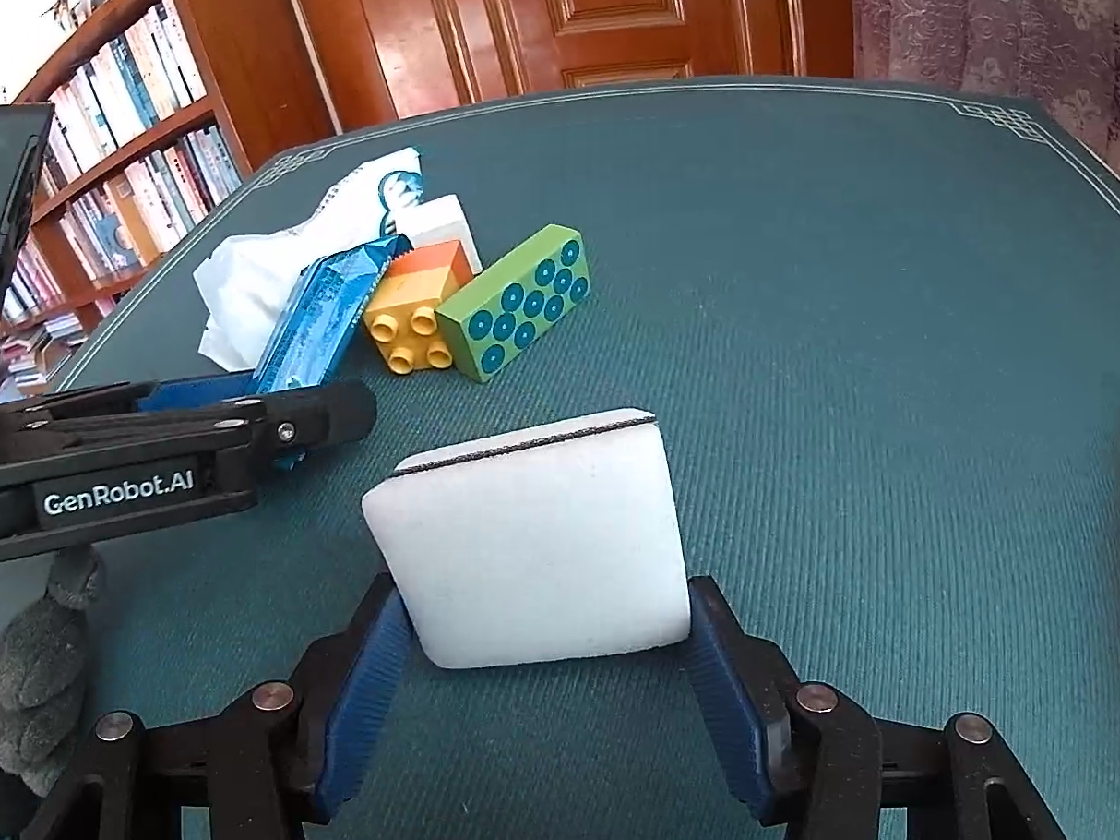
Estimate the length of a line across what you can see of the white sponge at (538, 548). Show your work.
Real size ~ 5.7 cm
Edges: (393, 578), (677, 520)
Apparent size = sqrt((677 - 393)**2 + (578 - 520)**2) = 290 px
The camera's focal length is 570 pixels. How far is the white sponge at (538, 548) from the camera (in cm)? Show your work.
Depth = focal length * real size / apparent size = 570 * 5.7 / 290 = 11.2 cm
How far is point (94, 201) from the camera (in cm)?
85.7
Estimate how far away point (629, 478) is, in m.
0.101
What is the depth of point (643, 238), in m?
0.239
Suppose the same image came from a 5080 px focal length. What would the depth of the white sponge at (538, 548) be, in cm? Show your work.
Depth = focal length * real size / apparent size = 5080 * 5.7 / 290 = 99.8 cm
